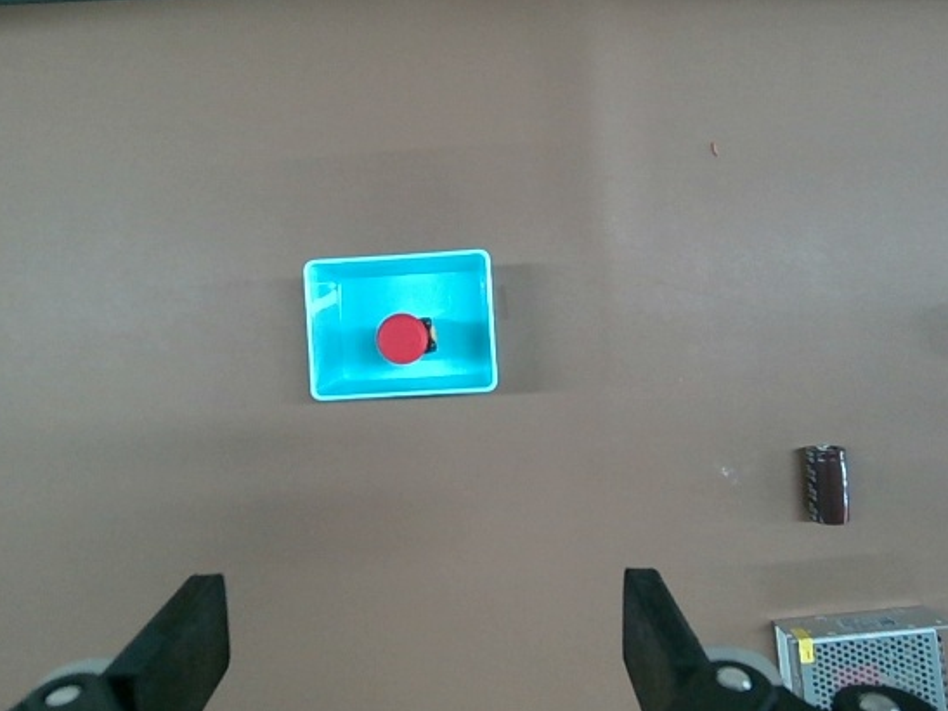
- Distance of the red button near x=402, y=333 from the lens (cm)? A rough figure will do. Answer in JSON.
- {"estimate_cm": 51}
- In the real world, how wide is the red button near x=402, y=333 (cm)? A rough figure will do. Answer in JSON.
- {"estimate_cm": 4}
